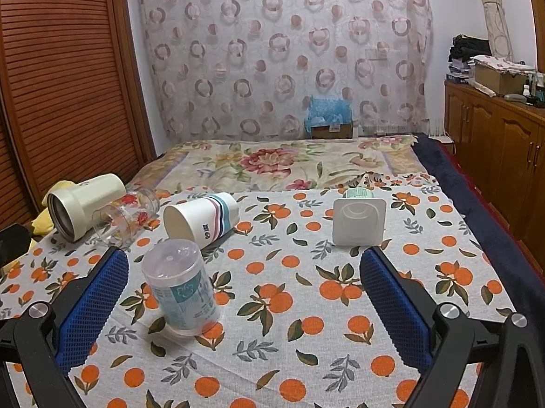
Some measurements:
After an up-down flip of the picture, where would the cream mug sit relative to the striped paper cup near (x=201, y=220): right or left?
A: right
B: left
B
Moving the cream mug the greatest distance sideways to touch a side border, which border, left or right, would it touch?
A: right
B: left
A
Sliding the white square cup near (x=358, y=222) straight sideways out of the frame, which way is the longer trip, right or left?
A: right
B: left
B
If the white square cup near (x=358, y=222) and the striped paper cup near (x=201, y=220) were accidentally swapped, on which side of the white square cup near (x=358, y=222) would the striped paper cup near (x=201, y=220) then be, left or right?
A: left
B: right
B
